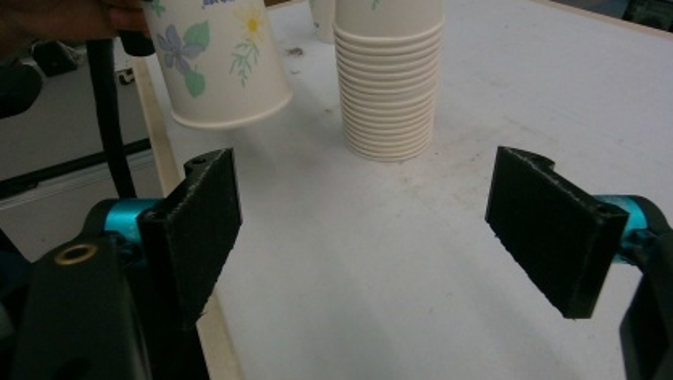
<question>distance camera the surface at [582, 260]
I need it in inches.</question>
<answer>2.9 in</answer>
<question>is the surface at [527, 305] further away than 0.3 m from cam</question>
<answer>No</answer>
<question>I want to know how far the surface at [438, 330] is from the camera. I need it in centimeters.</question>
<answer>17.5 cm</answer>
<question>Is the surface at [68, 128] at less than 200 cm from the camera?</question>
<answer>Yes</answer>
